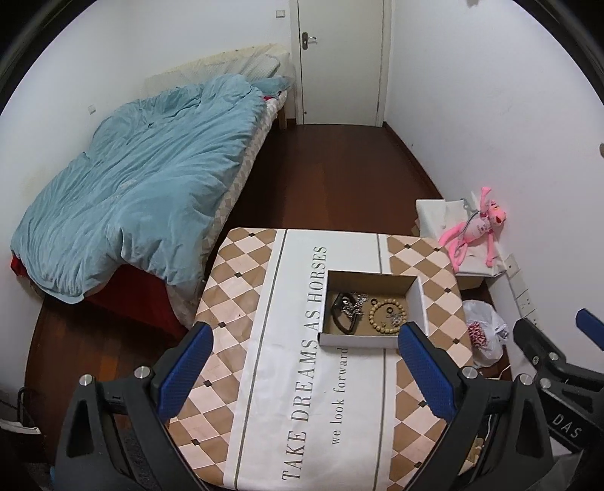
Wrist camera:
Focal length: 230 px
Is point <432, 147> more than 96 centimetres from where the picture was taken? Yes
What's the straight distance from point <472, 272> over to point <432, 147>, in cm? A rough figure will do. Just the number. 95
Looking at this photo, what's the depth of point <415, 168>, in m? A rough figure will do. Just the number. 1.58
